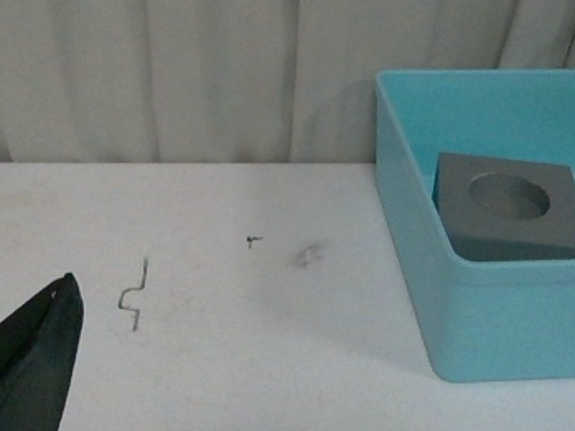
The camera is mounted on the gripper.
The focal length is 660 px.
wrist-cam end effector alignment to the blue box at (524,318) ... right: 12.9 cm, down: 19.5 cm
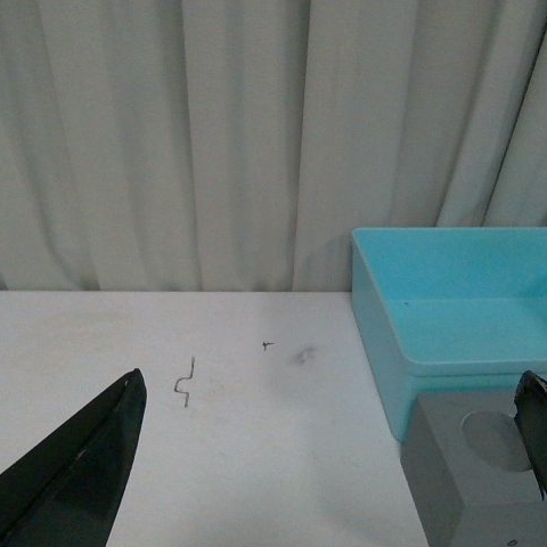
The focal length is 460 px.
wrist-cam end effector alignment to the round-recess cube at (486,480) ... right: 11.8 cm, down: 17.7 cm
